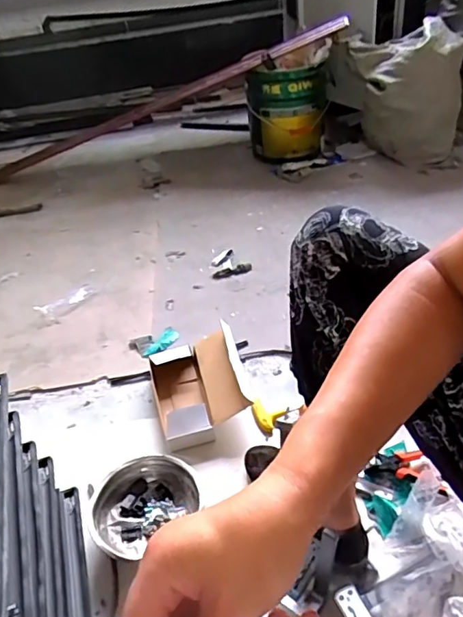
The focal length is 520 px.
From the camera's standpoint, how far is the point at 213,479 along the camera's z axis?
908 millimetres

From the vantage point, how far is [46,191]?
2.03 meters

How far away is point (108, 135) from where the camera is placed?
2.20 m

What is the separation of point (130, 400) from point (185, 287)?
1.311 ft

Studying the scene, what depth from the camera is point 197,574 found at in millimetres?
254

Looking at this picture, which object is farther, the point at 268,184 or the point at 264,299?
the point at 268,184

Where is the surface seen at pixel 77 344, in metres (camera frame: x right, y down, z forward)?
(-0.381, 0.088, 1.269)

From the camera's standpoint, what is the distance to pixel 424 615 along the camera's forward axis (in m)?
0.70

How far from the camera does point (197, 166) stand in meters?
2.02

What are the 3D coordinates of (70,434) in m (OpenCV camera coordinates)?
(-0.327, 0.257, 1.044)

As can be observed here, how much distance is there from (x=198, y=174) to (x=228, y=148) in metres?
0.27

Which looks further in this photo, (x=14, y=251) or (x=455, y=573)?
(x=14, y=251)

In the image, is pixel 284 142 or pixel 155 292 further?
pixel 284 142

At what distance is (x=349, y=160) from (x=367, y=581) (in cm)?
146.2

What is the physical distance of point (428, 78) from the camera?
157.0cm

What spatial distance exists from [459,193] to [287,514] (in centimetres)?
152.0

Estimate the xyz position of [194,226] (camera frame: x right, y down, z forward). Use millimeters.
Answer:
(-115, -256, 1608)

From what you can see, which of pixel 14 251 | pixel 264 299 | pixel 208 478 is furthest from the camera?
pixel 14 251

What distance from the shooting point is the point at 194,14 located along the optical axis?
2183mm

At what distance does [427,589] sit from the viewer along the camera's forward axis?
71.6 centimetres

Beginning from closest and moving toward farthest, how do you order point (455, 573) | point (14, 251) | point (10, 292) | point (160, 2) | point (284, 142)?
point (455, 573), point (10, 292), point (14, 251), point (284, 142), point (160, 2)

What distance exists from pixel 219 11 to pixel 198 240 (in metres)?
1.22

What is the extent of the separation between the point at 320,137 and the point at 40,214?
1.06m
